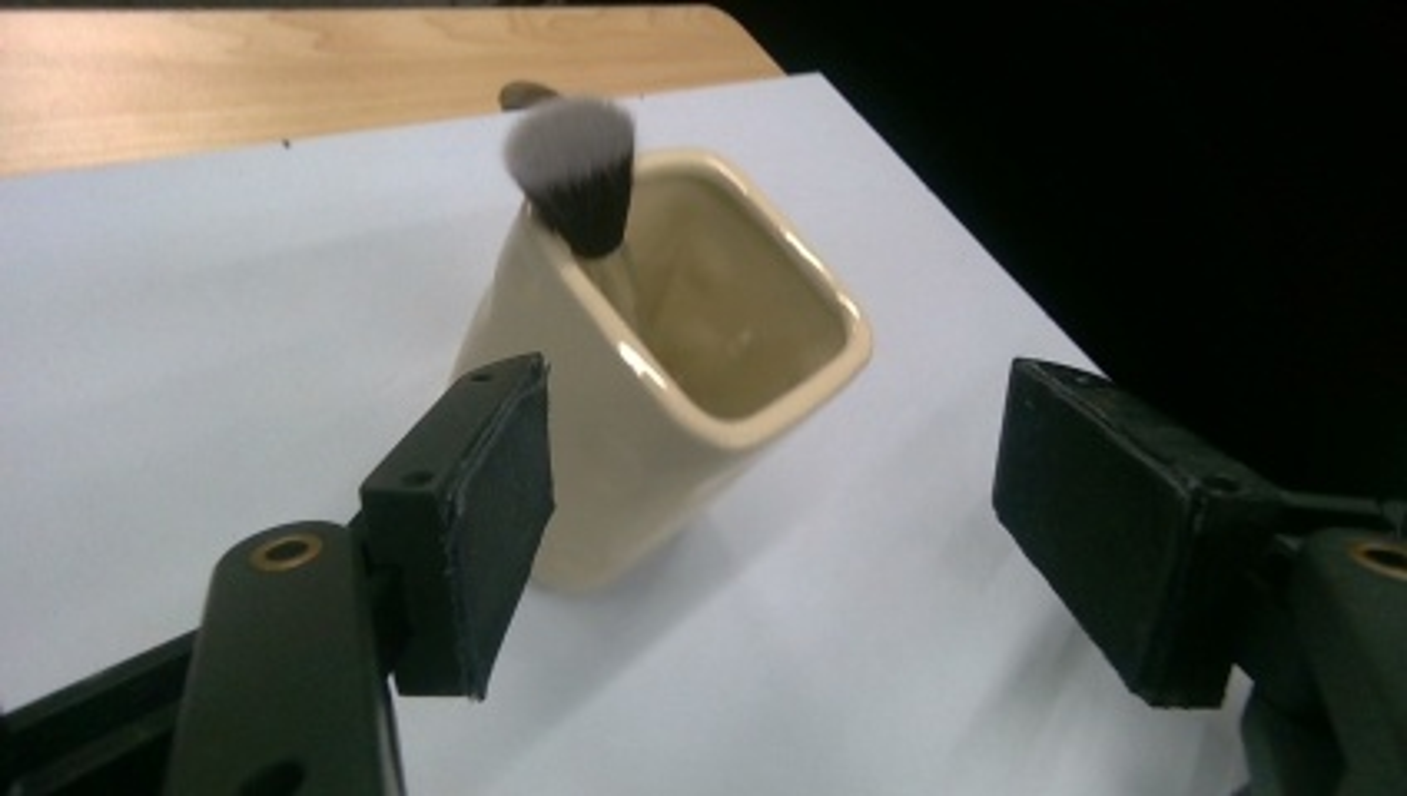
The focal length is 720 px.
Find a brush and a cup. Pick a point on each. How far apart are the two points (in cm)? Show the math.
Brush: pixel (569, 154), depth ≈ 14.9 cm
Cup: pixel (711, 323), depth ≈ 23.7 cm
Gap in the image plane ≈ 4.0 cm
Depth gap = 23.7 − 14.9 = 8.8 cm
Total distance = √(gap in the image plane² + depth gap²) = √(4.0² + 8.8²) = 9.7 cm
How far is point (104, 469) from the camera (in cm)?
19.1
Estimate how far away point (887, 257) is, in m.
0.440
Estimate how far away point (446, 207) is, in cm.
29.7
